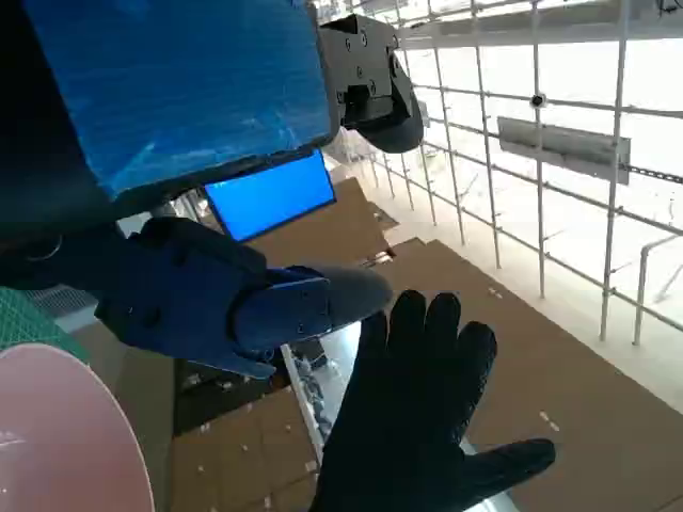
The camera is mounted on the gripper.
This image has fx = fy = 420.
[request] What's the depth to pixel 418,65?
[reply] About 391.9 cm.
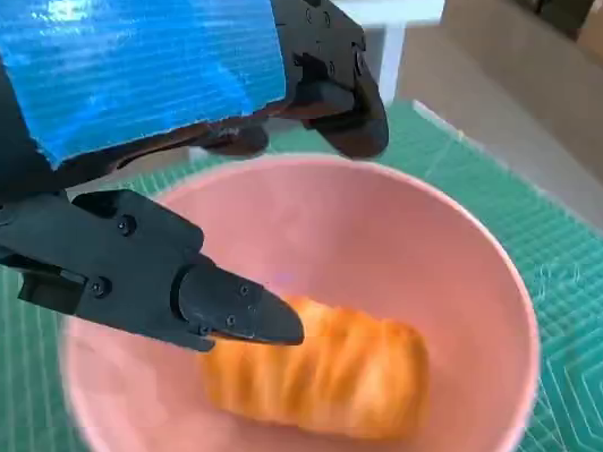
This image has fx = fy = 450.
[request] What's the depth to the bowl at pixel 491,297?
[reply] About 21.4 cm.
